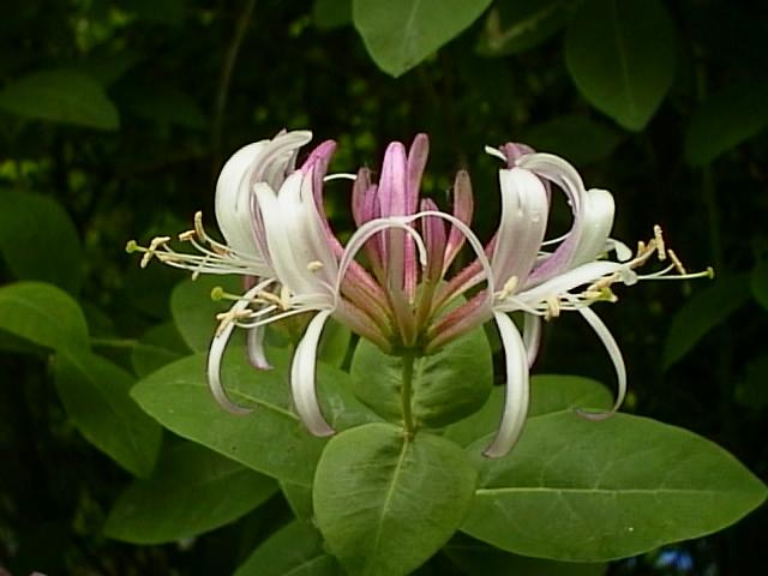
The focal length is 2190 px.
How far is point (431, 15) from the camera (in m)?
0.323
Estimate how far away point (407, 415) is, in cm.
28.4
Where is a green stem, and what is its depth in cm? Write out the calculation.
Pixel: (407, 396)
Opposite edges: (407, 354), (408, 439)
Apparent size = √((408 − 407)² + (439 − 354)²) = 85 px
True size ≈ 1.1 cm
Depth = focal length × true size ÷ apparent size = 2190 × 1.1 ÷ 85 = 28.3 cm
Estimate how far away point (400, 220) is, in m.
0.264
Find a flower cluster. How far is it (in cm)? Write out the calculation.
Pixel: (407, 261)
Opposite edges: (129, 246), (695, 275)
Apparent size = √((695 − 129)² + (275 − 246)²) = 567 px
True size ≈ 7.1 cm
Depth = focal length × true size ÷ apparent size = 2190 × 7.1 ÷ 567 = 27.4 cm
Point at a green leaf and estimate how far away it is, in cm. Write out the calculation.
Pixel: (607, 490)
Opposite edges: (475, 497), (759, 480)
Apparent size = √((759 − 475)² + (497 − 480)²) = 285 px
True size ≈ 3.8 cm
Depth = focal length × true size ÷ apparent size = 2190 × 3.8 ÷ 285 = 29.2 cm
